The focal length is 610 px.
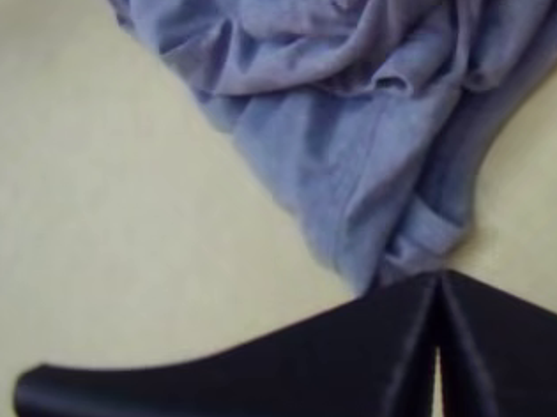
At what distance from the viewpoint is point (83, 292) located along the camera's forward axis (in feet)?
1.12

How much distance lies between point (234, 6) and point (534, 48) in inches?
5.26

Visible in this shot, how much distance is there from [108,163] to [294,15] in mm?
158

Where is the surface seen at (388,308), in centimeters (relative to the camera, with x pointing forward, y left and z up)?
(7.7, -1.4, -1.3)

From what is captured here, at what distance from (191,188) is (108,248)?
69mm

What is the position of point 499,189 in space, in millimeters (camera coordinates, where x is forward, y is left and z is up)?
(220, -84, 6)

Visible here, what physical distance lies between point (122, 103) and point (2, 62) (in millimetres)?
170

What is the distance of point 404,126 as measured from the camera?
22.1cm

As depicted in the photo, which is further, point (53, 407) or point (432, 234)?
point (432, 234)

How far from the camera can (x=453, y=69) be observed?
0.22 meters

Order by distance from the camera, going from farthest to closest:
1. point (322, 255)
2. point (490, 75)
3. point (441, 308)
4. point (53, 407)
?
point (322, 255) → point (490, 75) → point (441, 308) → point (53, 407)

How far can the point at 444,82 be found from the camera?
0.22 metres

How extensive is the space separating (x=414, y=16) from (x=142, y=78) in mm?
177

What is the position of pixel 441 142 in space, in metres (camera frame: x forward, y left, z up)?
(0.229, -0.063, 0.026)

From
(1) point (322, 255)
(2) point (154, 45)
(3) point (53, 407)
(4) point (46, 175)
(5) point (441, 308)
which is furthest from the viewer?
(4) point (46, 175)

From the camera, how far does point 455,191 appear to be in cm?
22.6

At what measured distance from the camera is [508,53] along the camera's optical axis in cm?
21.1

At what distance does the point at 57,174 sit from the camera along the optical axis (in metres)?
0.37

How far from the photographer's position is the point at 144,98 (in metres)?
0.34

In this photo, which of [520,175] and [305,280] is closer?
[520,175]

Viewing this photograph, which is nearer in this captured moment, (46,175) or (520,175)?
(520,175)

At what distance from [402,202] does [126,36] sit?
0.708ft

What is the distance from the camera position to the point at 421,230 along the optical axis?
0.738 ft
